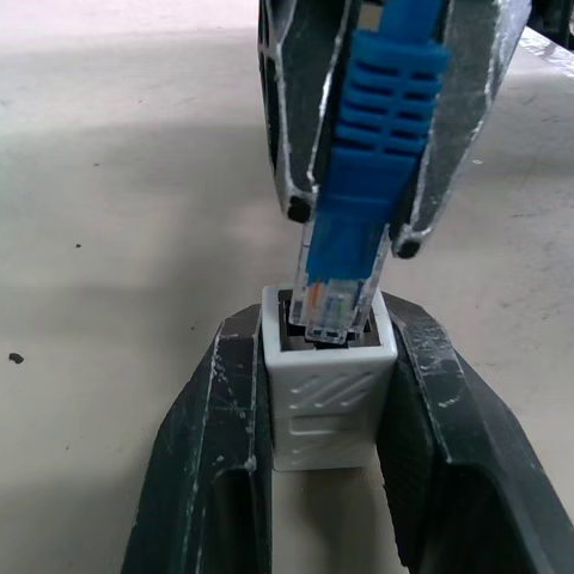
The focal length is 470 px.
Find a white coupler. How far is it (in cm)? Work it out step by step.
Pixel: (324, 401)
Edge pixels: (269, 379), (391, 372)
Apparent span = sqrt((391 - 269)^2 + (379 - 372)^2) = 122 px
Real span ≈ 1.9 cm
Distance = focal length * real span / apparent span = 470 * 1.9 / 122 = 7.3 cm
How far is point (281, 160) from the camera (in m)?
0.06
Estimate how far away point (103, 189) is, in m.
0.15
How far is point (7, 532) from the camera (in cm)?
8.0
